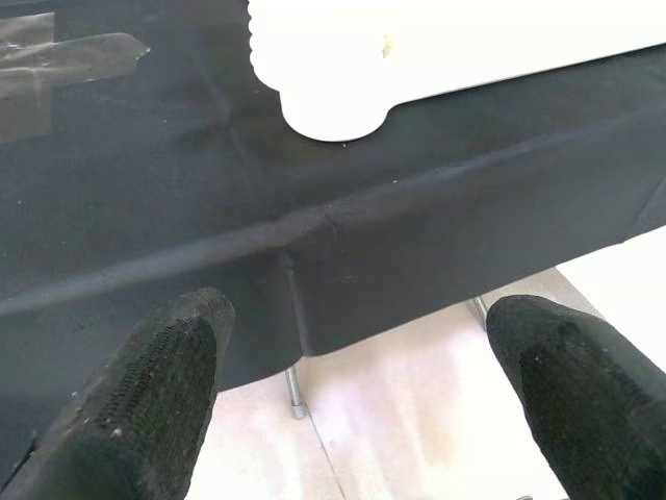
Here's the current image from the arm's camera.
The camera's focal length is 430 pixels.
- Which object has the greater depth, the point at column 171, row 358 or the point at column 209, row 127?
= point at column 209, row 127
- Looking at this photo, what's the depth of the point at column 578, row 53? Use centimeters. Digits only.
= 25.9
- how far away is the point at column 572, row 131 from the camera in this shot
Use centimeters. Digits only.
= 23.3
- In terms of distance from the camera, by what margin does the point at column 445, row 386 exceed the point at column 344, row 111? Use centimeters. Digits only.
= 63.5
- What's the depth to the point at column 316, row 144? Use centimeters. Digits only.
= 22.3
